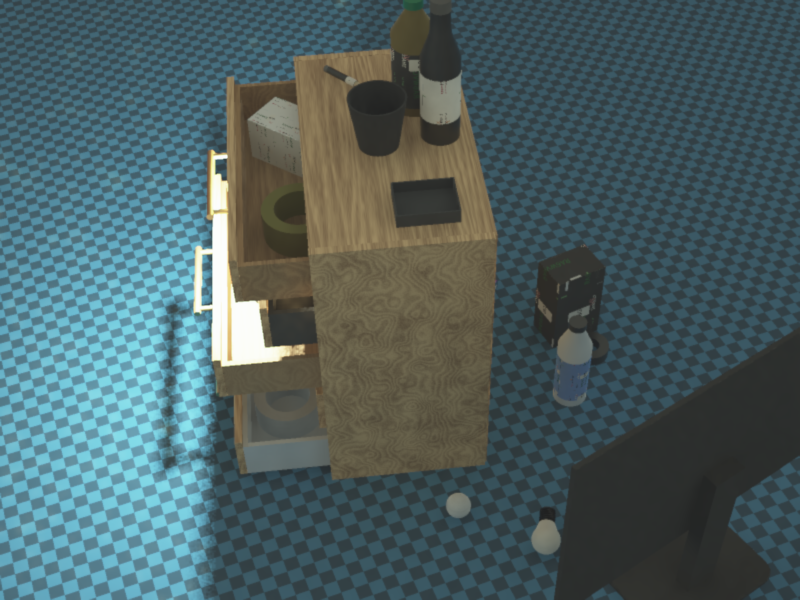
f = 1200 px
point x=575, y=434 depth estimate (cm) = 205
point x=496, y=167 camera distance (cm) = 255
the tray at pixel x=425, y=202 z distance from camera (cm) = 169
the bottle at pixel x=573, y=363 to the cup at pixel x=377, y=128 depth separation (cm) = 29
